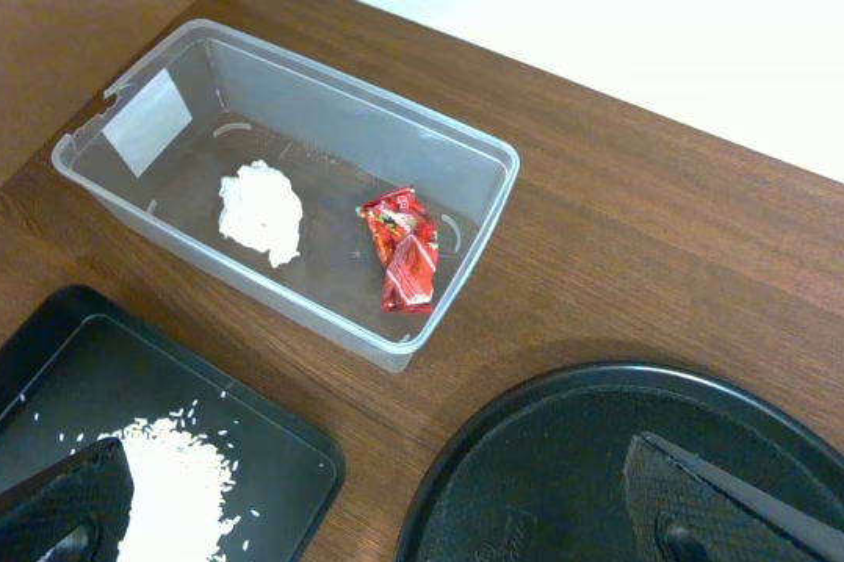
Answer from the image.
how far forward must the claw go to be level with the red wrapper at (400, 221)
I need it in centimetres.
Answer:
33.6 cm.
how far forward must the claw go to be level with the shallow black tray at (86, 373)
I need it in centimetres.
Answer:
25.6 cm.
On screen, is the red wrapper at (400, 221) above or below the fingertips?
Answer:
Above.
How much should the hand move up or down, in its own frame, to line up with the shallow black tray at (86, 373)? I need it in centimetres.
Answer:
16.8 cm down.
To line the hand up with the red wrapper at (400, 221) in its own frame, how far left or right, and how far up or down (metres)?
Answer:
0.014 m right / 0.070 m down.
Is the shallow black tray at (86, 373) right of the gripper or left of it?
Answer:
Left.
